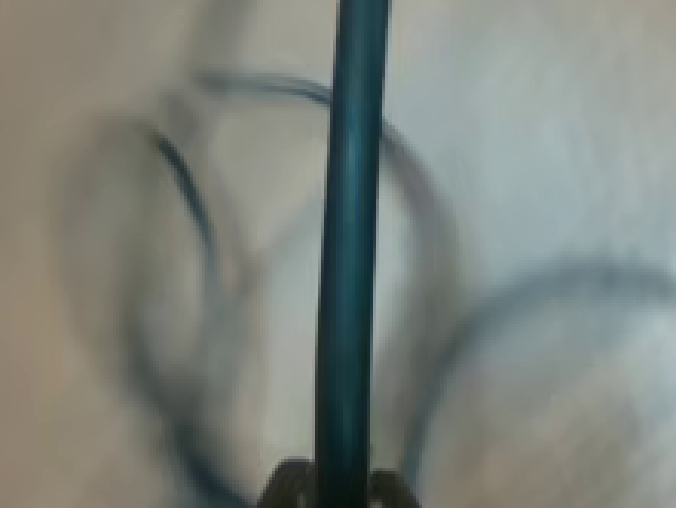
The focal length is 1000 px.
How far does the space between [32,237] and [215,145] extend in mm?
71

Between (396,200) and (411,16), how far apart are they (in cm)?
6.3

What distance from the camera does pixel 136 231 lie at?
13.28 inches

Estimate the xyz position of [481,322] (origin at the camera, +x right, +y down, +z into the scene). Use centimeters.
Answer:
(4.5, 2.1, 31.4)

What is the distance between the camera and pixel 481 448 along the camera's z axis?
310mm

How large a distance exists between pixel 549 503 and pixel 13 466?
0.173m

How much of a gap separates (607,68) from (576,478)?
12.8cm

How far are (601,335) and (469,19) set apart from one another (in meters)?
0.110

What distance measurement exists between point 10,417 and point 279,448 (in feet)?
0.303

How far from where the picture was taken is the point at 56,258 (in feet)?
1.120

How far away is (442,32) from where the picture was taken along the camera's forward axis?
1.069 ft

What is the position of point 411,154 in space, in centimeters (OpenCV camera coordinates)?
(2.4, -3.3, 32.3)

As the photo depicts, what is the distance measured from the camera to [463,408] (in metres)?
0.312

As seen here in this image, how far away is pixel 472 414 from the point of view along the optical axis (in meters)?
0.312

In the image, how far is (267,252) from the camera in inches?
12.94

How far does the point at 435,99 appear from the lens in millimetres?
324

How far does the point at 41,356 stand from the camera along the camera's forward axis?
339 mm

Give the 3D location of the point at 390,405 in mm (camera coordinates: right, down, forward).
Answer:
(16, 47, 316)
